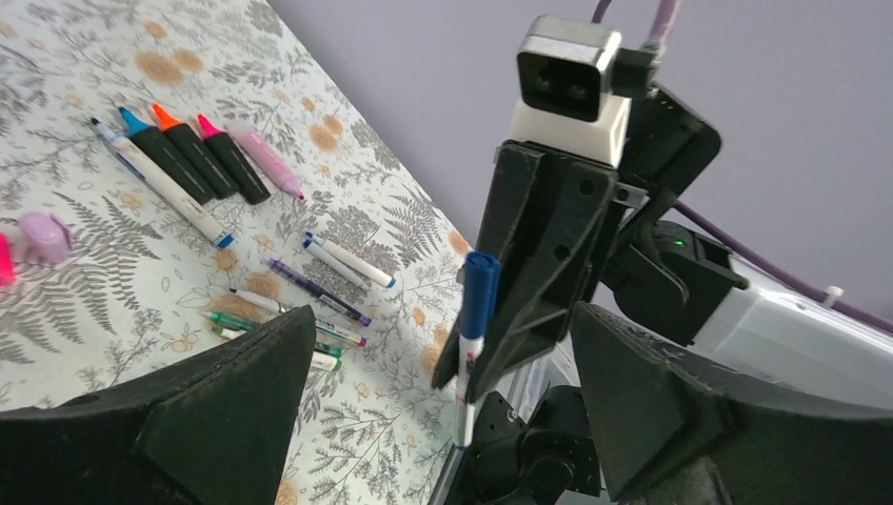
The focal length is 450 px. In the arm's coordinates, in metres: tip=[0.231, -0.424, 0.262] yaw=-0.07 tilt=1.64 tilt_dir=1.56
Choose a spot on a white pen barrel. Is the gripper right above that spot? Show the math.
White pen barrel: pixel (379, 278)
Going straight down, the gripper lands at: (164, 492)
Error right in the image ~ 0.121 m
Error up in the image ~ 0.244 m
Image right, in the arm's axes = (cos(yaw), sin(yaw)) = (cos(-0.07), sin(-0.07)) = (0.998, -0.070)
Image up, in the arm's axes = (-sin(yaw), cos(yaw)) = (0.070, 0.998)
Move = error right * image right + error up * image up = 0.121 * (0.998, -0.070) + 0.244 * (0.070, 0.998) = (0.138, 0.235) m
New position = tip + move = (0.231, -0.424) + (0.138, 0.235) = (0.369, -0.189) m
Distance to move = sqrt(0.138**2 + 0.235**2) = 0.273 m
Lined up (within 0.02 m)? 0.273 >= 0.02, so no
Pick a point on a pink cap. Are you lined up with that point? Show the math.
Pink cap: pixel (7, 268)
Going straight down, the gripper lands at: (164, 492)
Error right in the image ~ -0.135 m
Error up in the image ~ 0.092 m
Image right, in the arm's axes = (cos(yaw), sin(yaw)) = (cos(-0.07), sin(-0.07)) = (0.998, -0.070)
Image up, in the arm's axes = (-sin(yaw), cos(yaw)) = (0.070, 0.998)
Move = error right * image right + error up * image up = -0.135 * (0.998, -0.070) + 0.092 * (0.070, 0.998) = (-0.128, 0.101) m
New position = tip + move = (0.231, -0.424) + (-0.128, 0.101) = (0.103, -0.323) m
Distance to move = sqrt((-0.128)**2 + 0.101**2) = 0.163 m
Lined up (within 0.02 m)? 0.163 >= 0.02, so no
